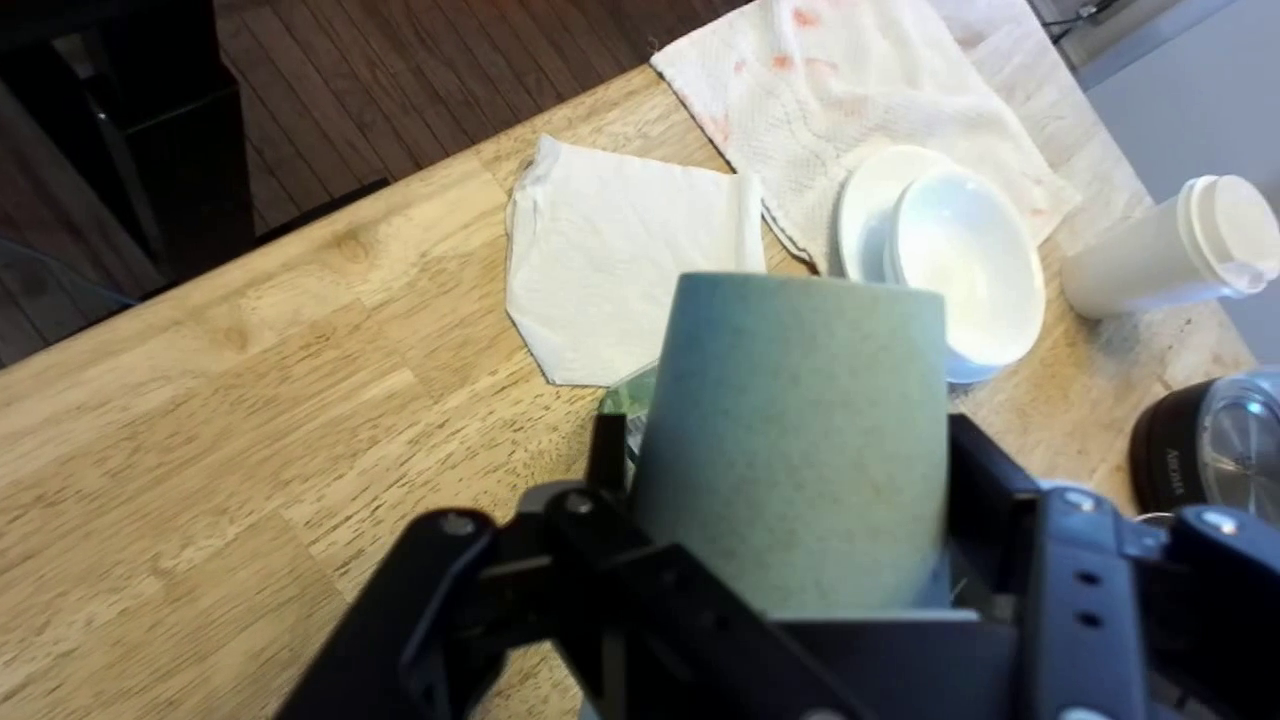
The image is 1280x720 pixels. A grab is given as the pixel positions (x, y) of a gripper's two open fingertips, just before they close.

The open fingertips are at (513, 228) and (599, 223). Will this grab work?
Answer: No

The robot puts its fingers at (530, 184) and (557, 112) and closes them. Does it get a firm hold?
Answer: No

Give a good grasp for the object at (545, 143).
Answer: [[517, 147], [559, 182]]

